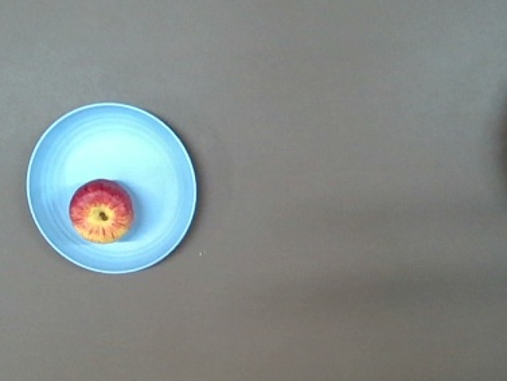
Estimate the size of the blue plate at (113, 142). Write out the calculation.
Real size ≈ 19.7 cm
Opposite edges: (111, 104), (111, 272)
Apparent size = 272 - 104 = 168 px
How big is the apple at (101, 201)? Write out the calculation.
Real size ≈ 7.0 cm
Opposite edges: (101, 179), (101, 243)
Apparent size = 243 - 179 = 64 px
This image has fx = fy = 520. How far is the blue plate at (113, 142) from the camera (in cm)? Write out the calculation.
Distance from the camera = focal length × real size / apparent size = 520 × 19.7 / 168 = 61.0 cm
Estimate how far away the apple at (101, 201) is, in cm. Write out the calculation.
Distance from the camera = focal length × real size / apparent size = 520 × 7.0 / 64 = 56.9 cm
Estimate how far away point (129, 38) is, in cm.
59.7
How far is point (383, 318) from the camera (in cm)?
67.1
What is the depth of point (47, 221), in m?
0.62
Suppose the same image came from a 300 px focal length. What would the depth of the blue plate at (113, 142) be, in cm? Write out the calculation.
Distance from the camera = focal length × real size / apparent size = 300 × 19.7 / 168 = 35.2 cm
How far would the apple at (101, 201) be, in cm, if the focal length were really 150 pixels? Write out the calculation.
Distance from the camera = focal length × real size / apparent size = 150 × 7.0 / 64 = 16.4 cm
